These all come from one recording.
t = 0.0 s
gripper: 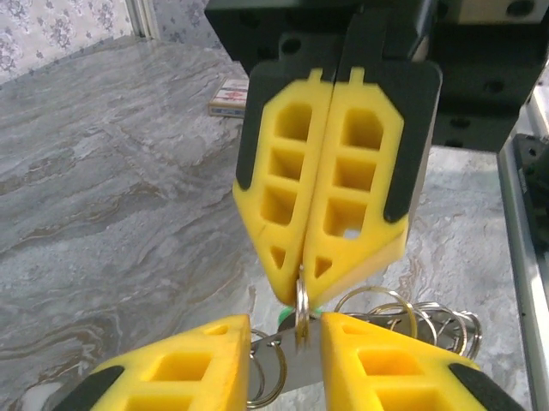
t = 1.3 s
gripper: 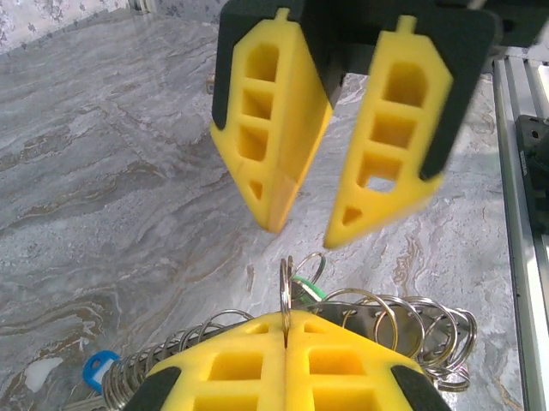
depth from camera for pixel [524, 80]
20.1 in

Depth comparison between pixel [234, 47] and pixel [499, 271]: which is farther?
pixel [499, 271]

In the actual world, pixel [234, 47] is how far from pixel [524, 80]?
23.0 in

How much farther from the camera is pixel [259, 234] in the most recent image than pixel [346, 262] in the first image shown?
8.1 in

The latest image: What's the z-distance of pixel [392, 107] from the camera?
3.3 in

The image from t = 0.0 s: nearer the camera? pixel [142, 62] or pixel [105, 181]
pixel [105, 181]

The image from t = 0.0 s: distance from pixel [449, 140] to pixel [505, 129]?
0.7 in

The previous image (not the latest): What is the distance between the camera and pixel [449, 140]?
5.1 in

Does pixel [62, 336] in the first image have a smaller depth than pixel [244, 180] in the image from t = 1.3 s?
no

